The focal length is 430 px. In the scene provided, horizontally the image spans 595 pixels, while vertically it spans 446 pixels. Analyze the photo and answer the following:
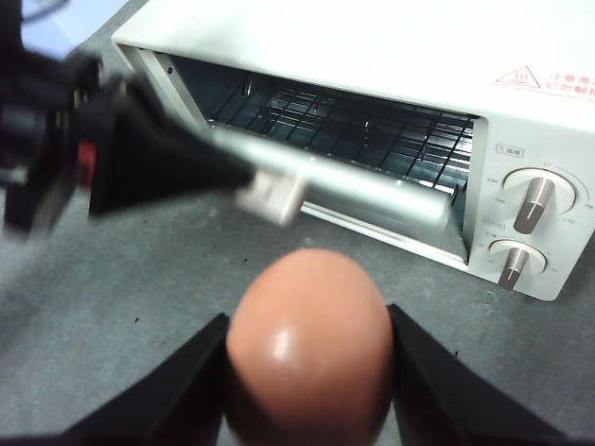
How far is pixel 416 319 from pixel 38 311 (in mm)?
398

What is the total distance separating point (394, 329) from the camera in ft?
0.34

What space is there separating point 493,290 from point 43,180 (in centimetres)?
33.6

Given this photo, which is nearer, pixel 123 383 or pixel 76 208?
pixel 123 383

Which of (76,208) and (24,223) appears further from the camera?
(76,208)

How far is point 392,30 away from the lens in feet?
0.84

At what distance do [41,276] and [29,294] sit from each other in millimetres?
23

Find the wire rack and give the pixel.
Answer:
[355,123]

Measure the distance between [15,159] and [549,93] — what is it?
25.9 centimetres

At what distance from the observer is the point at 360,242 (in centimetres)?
41.8

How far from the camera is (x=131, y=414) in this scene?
73mm

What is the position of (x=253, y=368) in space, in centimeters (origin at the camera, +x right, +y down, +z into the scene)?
(-1.0, 3.2, 9.6)

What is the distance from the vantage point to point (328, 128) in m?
0.48

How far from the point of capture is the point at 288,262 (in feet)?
0.35

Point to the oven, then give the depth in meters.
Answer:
[374,42], 0.254 meters

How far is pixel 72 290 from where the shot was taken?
18.72 inches

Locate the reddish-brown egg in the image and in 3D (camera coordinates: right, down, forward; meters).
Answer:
[307,364], at (0.002, 0.030, 0.092)

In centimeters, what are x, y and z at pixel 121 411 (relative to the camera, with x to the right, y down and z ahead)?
(-3.0, 3.2, 7.4)

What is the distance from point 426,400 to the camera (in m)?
0.08

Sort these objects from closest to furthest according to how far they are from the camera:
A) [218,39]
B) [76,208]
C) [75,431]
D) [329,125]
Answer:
[75,431]
[218,39]
[329,125]
[76,208]
